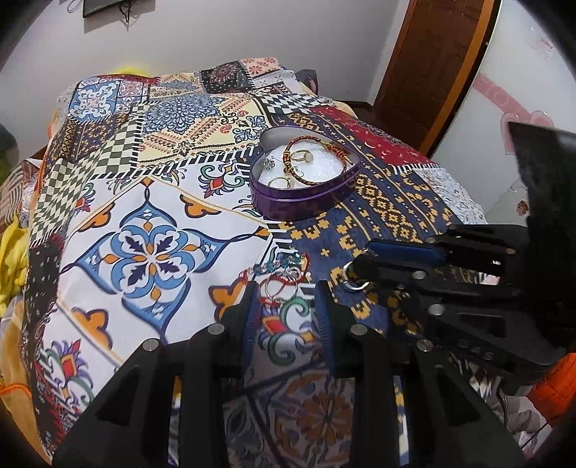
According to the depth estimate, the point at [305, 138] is twenty centimetres from the camera.
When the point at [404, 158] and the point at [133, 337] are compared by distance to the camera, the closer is the point at [133, 337].
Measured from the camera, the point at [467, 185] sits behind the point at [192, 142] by sixty-three centimetres.
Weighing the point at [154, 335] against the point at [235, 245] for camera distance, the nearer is the point at [154, 335].
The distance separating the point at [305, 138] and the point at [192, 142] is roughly thirteen centimetres.
